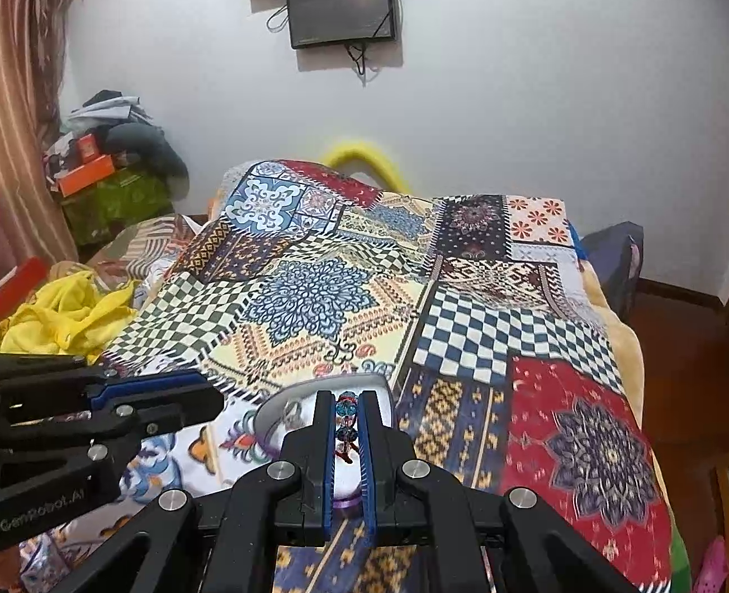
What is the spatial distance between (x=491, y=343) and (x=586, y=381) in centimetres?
10.4

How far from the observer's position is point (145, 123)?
4.171 ft

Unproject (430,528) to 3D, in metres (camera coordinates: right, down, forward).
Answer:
(0.015, 0.048, 0.060)

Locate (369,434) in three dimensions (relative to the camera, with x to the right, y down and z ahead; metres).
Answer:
(0.002, 0.039, 0.092)

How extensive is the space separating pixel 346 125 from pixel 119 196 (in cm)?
107.1

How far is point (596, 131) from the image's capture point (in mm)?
1009

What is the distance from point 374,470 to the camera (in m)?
0.077

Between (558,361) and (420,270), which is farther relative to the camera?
(420,270)

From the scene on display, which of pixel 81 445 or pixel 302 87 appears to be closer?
pixel 81 445

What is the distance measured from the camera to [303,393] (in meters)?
0.241

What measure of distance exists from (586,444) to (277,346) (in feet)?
0.899

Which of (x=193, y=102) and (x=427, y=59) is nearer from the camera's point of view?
(x=427, y=59)

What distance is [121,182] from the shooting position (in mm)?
1249

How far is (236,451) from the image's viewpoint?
9.05 inches

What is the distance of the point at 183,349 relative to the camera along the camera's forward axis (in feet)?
0.959

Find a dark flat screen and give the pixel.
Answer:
[342, 9]

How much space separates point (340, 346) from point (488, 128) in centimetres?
119.8

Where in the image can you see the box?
[329,387]

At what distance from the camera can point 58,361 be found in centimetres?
11.8
